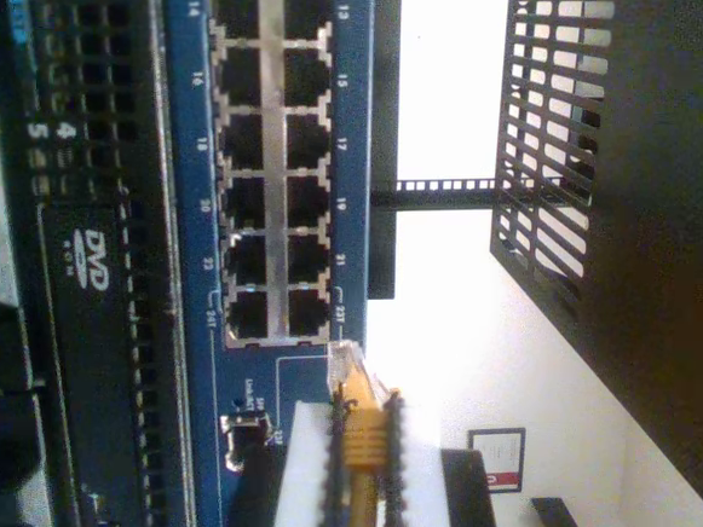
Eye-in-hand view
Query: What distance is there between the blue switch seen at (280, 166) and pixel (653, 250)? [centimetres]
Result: 23.5 centimetres
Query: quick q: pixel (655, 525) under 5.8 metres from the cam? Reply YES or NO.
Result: YES
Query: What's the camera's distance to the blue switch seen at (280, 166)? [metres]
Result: 0.170 metres
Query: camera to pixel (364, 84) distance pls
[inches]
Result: 6.5 inches
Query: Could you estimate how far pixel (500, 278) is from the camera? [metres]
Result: 2.820 metres
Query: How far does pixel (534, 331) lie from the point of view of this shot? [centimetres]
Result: 285.4 centimetres
